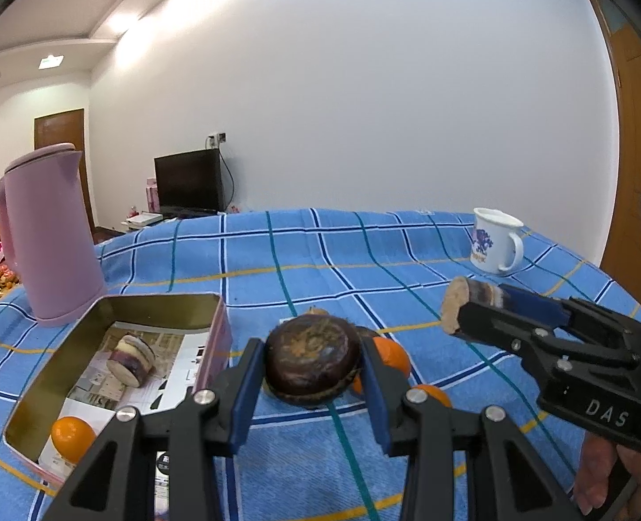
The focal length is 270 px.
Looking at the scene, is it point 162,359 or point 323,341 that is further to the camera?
point 162,359

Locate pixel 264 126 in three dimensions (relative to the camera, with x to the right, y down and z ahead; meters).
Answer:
(-0.348, -0.862, 1.560)

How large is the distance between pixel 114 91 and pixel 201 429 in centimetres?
383.5

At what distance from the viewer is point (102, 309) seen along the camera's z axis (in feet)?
0.713

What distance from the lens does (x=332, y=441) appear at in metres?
0.152

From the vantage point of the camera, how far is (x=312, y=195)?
159.5 centimetres

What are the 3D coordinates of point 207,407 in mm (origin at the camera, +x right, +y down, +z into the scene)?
(-34, 44, 68)

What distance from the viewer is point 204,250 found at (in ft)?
1.260

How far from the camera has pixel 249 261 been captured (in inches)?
15.23

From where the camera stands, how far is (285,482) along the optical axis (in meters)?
0.122

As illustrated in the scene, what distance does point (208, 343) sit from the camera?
0.575ft

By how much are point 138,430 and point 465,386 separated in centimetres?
23.3

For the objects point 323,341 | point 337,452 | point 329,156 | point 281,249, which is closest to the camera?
point 323,341

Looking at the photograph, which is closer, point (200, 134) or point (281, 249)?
point (281, 249)

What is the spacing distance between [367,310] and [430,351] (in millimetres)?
87

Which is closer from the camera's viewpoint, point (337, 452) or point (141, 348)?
point (337, 452)

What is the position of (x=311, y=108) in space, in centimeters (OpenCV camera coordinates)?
(-4.4, -88.9, 140.3)

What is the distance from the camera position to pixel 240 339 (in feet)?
0.819

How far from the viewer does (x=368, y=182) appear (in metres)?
1.435

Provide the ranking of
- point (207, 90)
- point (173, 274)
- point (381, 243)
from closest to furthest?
point (173, 274), point (381, 243), point (207, 90)

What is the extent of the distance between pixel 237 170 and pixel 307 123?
617mm

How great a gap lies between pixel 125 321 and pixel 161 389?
11.3 centimetres

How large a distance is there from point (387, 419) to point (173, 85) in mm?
2609
